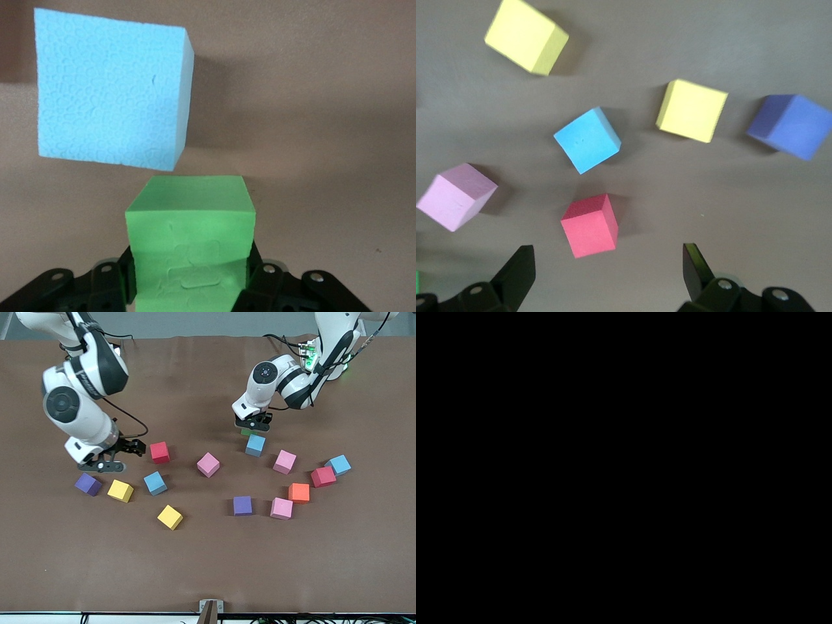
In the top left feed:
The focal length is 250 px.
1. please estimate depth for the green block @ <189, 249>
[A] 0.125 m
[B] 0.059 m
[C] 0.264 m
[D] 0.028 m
A
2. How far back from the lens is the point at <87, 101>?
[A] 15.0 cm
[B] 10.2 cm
B
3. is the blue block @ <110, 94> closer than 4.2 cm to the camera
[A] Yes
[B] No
B
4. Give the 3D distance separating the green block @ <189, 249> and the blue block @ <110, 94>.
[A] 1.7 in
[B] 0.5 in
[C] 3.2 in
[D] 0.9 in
C
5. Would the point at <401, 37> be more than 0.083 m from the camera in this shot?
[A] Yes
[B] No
A
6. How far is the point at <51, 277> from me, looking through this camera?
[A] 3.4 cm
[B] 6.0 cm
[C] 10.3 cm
C
